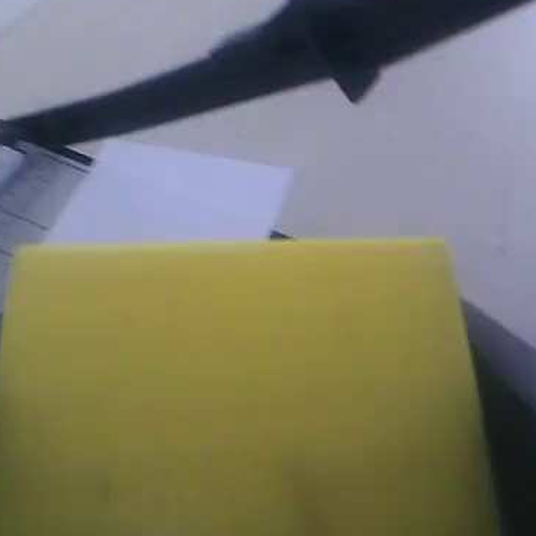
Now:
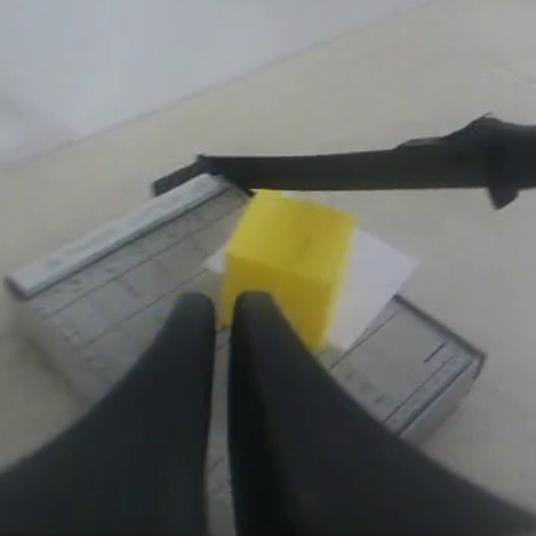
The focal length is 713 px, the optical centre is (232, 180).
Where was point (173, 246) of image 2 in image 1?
out of view
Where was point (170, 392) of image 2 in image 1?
on the gripper
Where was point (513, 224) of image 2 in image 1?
[398, 93]
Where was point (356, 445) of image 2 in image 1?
on the gripper
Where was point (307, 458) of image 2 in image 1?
on the gripper
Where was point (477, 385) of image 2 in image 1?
hidden
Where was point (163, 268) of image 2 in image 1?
out of view
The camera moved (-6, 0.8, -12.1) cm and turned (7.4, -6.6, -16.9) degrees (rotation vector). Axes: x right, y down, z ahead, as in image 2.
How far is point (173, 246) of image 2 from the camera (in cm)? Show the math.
Match in image 1: out of view, so can't triangulate
Depth by eye ≈ 46.9 cm
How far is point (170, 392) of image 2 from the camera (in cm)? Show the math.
Match in image 1: it moves with the camera, so can't triangulate
Depth by eye ≈ 8.1 cm
